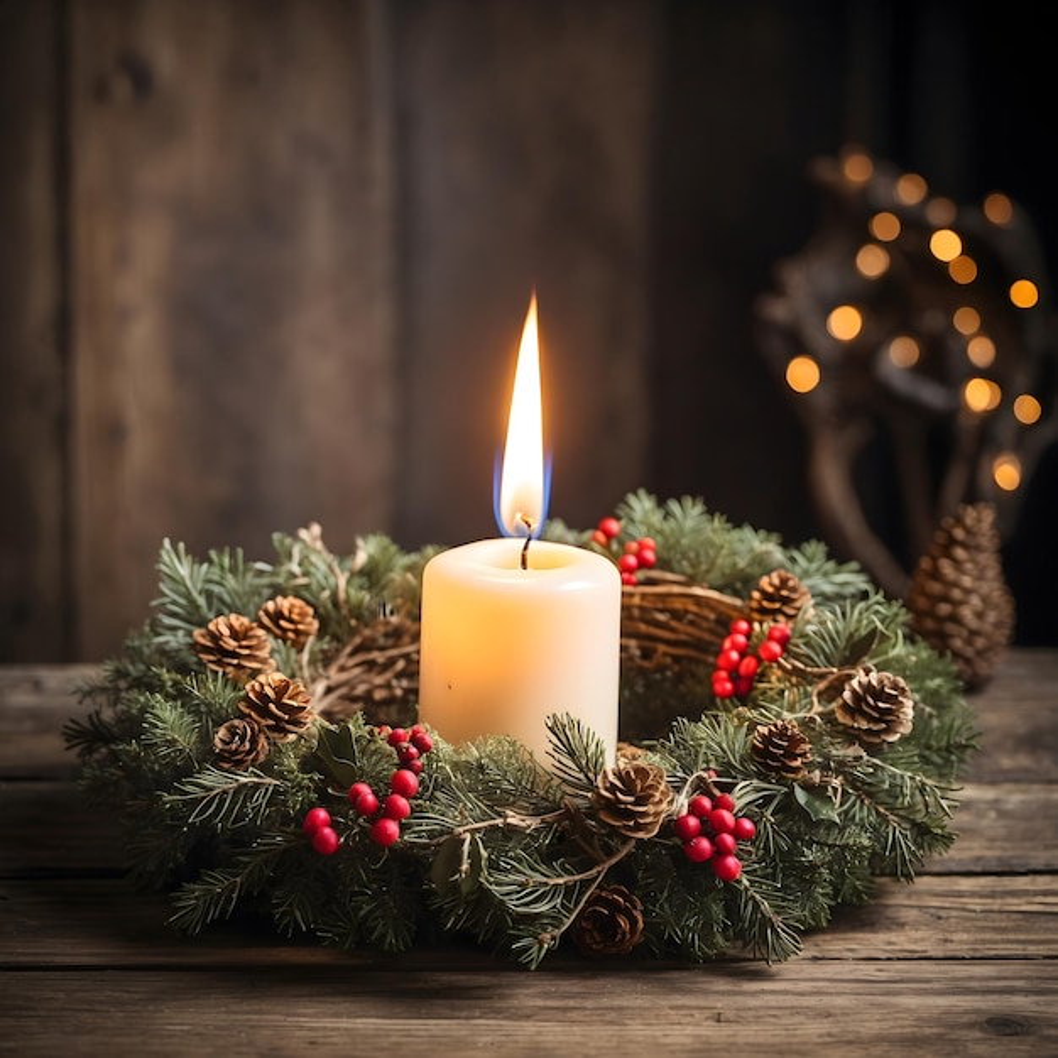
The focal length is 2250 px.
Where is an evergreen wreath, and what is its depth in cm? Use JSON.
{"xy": [504, 830], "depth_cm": 73.3}
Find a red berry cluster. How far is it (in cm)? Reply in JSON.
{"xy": [370, 798], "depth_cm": 72.1}
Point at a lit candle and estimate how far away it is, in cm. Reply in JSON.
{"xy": [521, 607], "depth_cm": 77.8}
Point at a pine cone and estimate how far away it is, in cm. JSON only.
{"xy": [964, 594], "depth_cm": 103.8}
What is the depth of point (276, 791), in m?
0.74
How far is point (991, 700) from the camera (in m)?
1.03
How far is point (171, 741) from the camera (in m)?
0.76
